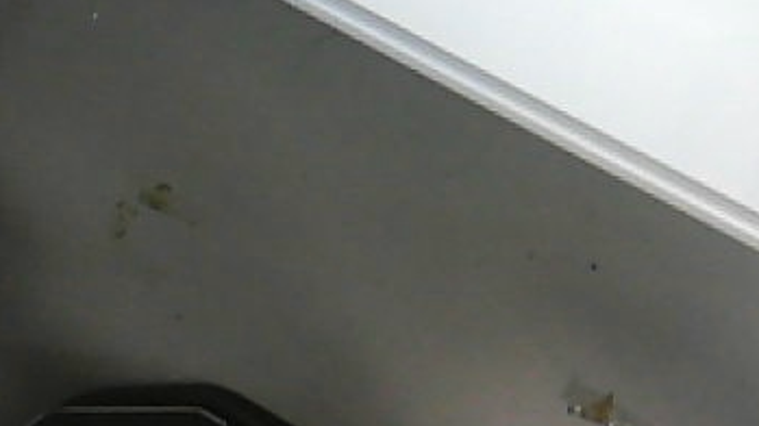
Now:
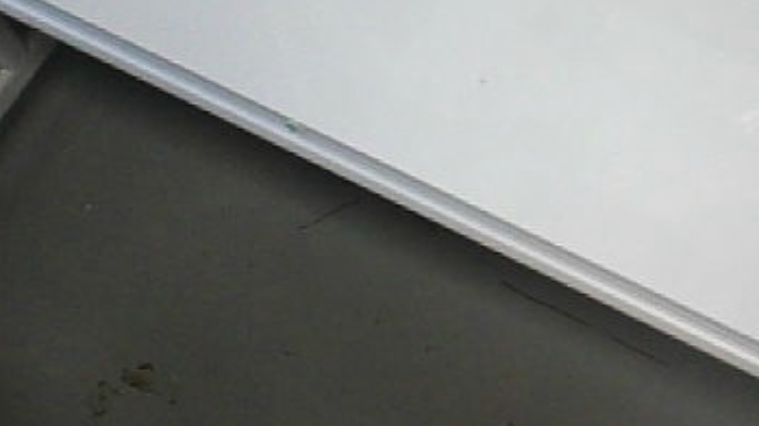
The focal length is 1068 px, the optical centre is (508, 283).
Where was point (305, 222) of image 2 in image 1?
[320, 40]
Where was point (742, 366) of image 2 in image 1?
[756, 245]
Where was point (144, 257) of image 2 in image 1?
[156, 75]
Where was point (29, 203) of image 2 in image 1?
[35, 15]
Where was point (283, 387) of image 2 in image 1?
[302, 213]
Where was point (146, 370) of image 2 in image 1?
[164, 193]
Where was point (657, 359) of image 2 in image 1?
hidden
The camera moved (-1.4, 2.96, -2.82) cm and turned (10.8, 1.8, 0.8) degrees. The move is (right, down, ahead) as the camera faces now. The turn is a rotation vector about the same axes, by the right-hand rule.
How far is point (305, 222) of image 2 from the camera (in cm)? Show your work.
Same point in image 1: (320, 40)
Lens distortion: small
Corrected for the turn = (320, 40) rotated by (-10.8, -1.8, -0.8) degrees = (288, 247)
Parallax in y = 247 - 222 = 25 px
Pixels from centre = 247 - 283 = -36 px
Depth = (focal length × move down - pixels from centre × move ahead) / parallax = (1068 × 2.96 - (-36) × (-2.82)) / 25 = (3161.28 - 101.52) / 25 = 3059.76 / 25 = 122.4 cm
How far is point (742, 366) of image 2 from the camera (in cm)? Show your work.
Same point in image 1: (756, 245)
Lens distortion: small
Corrected for the turn = (756, 245) rotated by (-10.8, -1.8, -0.8) degrees = (724, 444)
Parallax in y = 444 - 366 = 78 px
Pixels from centre = 444 - 283 = 161 px
Depth = (focal length × move down - pixels from centre × move ahead) / parallax = (1068 × 2.96 - 161 × (-2.82)) / 78 = (3161.28 - (-454.02)) / 78 = 3615.3 / 78 = 46.4 cm
